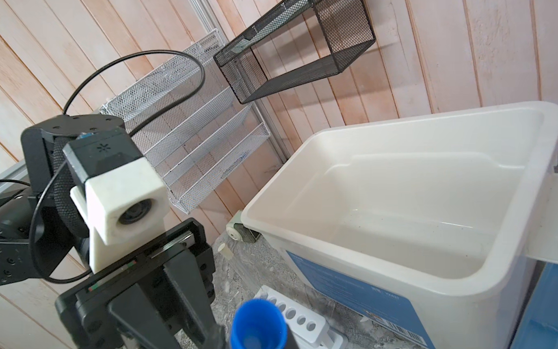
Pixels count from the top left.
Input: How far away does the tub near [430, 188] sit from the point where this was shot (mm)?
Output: 437
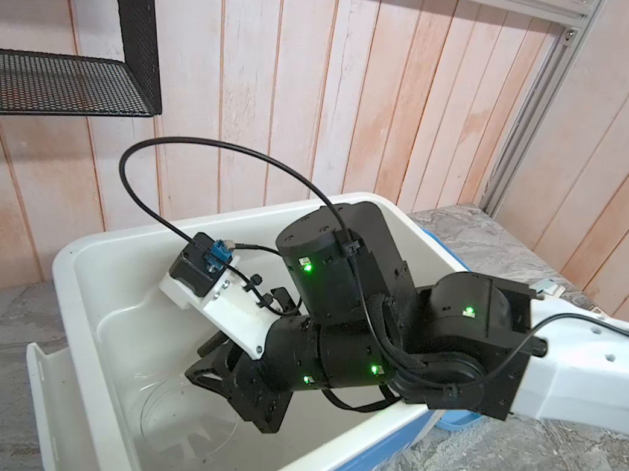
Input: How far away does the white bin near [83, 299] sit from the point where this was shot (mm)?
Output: 295
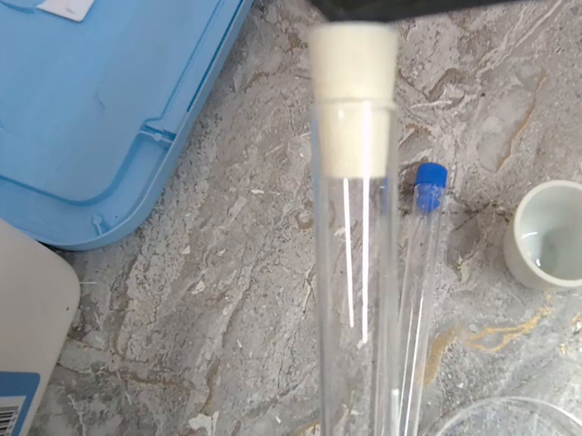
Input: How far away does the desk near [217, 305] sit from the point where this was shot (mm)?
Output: 227
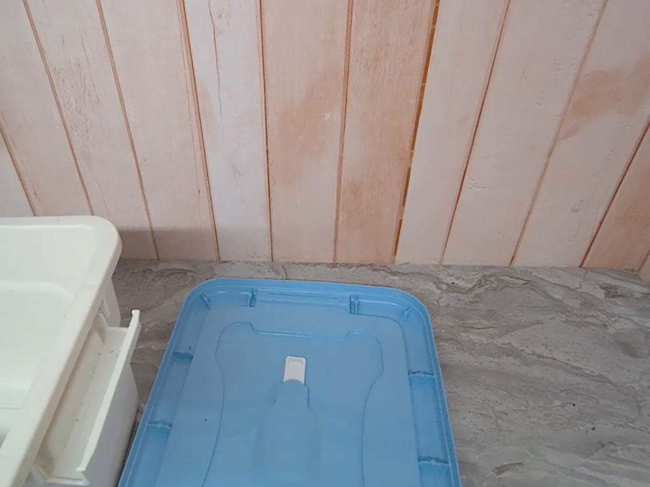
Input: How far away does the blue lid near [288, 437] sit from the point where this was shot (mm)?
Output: 353
